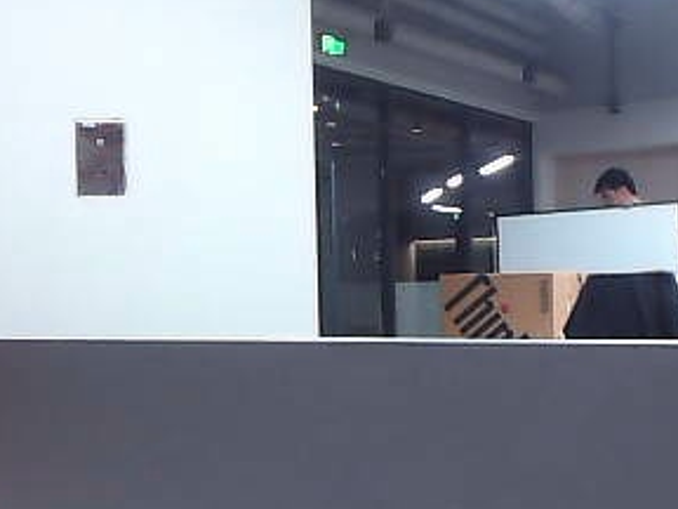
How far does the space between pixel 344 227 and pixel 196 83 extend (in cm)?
273.3

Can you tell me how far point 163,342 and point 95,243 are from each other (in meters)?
3.26

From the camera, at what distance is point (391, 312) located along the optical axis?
7.05 meters

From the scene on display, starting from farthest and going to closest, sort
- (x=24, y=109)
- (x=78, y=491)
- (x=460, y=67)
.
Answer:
(x=460, y=67)
(x=24, y=109)
(x=78, y=491)

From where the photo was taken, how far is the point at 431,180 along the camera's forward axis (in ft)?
24.20

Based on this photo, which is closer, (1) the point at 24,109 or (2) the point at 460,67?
(1) the point at 24,109

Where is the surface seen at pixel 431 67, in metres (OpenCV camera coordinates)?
(0.644, -1.302, 7.476)

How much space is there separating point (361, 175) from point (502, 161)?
1299 millimetres

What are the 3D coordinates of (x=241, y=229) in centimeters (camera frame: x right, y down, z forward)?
(-37.1, -9.4, 426.9)

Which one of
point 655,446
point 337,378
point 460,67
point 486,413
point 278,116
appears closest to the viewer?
point 655,446

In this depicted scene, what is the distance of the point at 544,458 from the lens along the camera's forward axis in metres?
0.68

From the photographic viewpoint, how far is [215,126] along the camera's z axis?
4.26 metres

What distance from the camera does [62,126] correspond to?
4.07 meters

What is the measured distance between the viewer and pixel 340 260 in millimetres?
6825

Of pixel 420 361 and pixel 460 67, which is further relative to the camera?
pixel 460 67

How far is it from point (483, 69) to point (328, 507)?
7.17m

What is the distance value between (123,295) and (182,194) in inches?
17.19

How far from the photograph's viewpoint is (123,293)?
4.09m

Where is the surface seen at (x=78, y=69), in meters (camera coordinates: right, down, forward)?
(-0.919, -0.663, 4.104)

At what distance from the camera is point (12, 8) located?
4052 mm

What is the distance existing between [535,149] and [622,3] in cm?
125.7

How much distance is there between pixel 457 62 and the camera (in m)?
7.59

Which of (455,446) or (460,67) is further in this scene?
(460,67)
